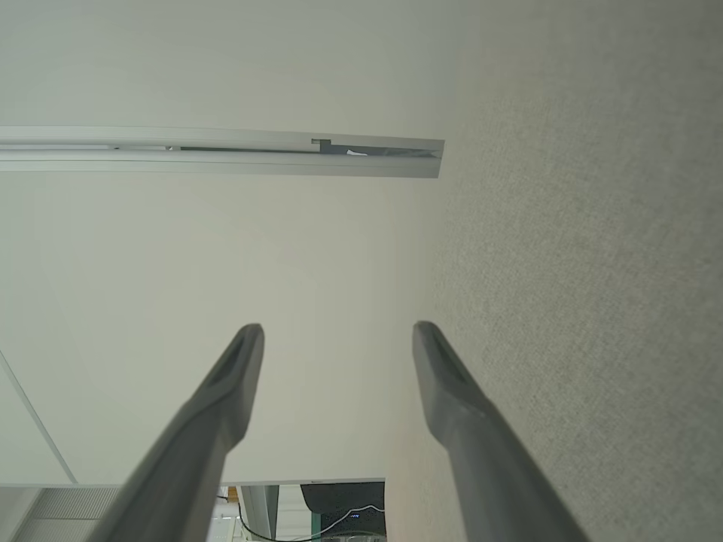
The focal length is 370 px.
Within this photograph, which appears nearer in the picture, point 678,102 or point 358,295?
point 678,102

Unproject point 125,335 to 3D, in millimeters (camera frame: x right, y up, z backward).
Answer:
(-540, -146, -797)

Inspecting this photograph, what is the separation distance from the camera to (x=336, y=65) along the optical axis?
24.97 inches

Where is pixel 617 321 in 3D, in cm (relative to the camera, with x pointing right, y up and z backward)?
(10.6, -2.1, -15.9)

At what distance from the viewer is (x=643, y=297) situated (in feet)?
0.49

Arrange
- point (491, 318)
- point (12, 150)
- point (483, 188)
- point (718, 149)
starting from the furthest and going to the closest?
point (12, 150)
point (483, 188)
point (491, 318)
point (718, 149)

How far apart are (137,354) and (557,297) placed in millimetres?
905

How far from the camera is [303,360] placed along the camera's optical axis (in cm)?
87.7

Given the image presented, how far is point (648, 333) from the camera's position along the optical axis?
145 mm

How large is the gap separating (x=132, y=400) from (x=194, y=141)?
66.3 cm

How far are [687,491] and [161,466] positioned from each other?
16.8 centimetres

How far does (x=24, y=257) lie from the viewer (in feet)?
2.29

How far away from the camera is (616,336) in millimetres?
159

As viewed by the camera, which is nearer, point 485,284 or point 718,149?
point 718,149

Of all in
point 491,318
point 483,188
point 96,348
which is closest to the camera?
point 491,318

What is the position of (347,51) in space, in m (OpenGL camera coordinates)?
(-0.025, 0.356, -0.627)

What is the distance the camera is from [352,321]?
84.3 cm

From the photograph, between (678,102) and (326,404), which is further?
(326,404)

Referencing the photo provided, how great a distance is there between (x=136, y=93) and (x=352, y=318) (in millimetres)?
586

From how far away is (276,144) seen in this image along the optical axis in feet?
2.22

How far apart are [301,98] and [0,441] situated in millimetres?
1193

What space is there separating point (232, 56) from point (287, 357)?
61.2 centimetres

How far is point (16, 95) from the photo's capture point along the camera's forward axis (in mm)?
585
